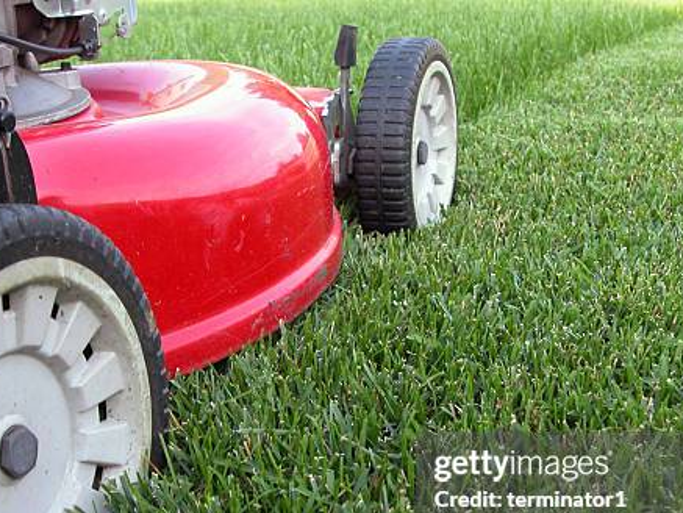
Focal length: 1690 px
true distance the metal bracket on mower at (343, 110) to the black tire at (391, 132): 6 cm
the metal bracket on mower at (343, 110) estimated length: 17 cm
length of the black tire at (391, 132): 20 cm
